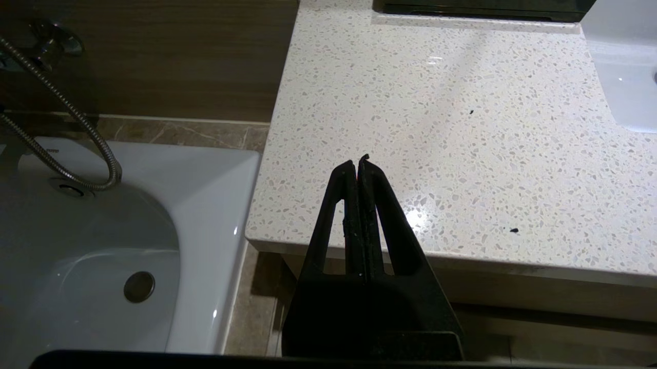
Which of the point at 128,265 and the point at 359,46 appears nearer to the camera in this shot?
the point at 359,46

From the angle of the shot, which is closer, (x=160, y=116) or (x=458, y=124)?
(x=458, y=124)

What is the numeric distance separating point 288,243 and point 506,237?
0.555 feet

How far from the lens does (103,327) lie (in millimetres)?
588

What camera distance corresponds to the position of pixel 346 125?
311 millimetres

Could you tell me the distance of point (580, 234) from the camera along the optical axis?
252 mm

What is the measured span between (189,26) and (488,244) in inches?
17.78

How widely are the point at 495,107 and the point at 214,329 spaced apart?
1.387 ft

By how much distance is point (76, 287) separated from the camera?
636 mm

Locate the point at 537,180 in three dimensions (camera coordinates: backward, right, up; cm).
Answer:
(-27.4, 17.4, 0.7)

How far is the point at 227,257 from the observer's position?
486 mm

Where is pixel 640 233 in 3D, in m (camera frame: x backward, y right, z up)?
(-0.249, 0.238, -0.034)

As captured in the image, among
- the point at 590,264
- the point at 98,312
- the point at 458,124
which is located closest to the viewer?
the point at 590,264

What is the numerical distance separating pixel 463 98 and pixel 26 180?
73.1 centimetres

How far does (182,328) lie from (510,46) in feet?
1.70

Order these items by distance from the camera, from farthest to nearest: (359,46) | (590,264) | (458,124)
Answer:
1. (359,46)
2. (458,124)
3. (590,264)

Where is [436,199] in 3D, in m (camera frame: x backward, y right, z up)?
(-0.272, 0.089, -0.009)

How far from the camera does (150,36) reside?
18.50 inches

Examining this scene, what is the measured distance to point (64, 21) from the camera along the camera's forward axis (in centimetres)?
46.3

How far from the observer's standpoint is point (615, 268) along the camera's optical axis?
0.24 metres

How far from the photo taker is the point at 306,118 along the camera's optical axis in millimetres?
317

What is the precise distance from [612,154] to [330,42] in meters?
0.28
